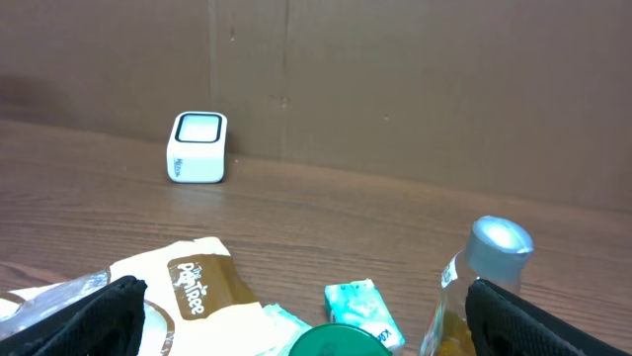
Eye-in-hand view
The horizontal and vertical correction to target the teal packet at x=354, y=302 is 3.7 cm to the right and 15.7 cm down.
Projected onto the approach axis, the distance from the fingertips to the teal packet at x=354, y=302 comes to 14.9 cm.
